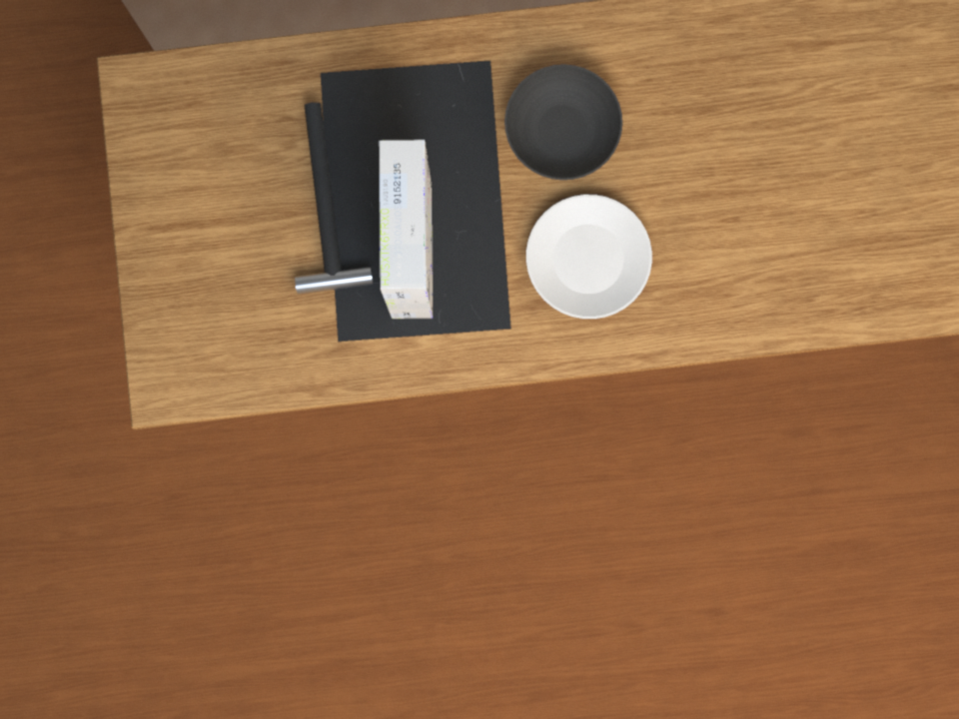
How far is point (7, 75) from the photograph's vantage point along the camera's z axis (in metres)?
3.570

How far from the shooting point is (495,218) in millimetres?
2686

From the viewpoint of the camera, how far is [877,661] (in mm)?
3437

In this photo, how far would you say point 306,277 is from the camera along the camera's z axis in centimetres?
265.4

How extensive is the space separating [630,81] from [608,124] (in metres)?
0.080

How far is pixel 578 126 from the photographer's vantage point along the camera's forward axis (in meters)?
2.699

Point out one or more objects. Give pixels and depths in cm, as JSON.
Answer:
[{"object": "plate", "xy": [588, 257], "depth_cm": 267.7}, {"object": "box", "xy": [406, 229], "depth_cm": 238.9}]

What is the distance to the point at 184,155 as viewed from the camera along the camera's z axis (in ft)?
8.861

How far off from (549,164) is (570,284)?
178 millimetres

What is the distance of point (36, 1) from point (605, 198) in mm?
1469

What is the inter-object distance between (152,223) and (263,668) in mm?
1084

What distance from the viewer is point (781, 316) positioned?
2670 millimetres

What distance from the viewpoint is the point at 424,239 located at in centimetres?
238.7

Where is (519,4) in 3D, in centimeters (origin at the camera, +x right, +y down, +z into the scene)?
(7.4, -64.5, 334.1)

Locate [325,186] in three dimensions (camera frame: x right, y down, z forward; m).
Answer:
(-0.224, -0.251, 2.668)

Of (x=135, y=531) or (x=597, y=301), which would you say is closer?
(x=597, y=301)

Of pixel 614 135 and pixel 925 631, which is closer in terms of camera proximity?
pixel 614 135

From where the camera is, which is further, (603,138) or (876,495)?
(876,495)
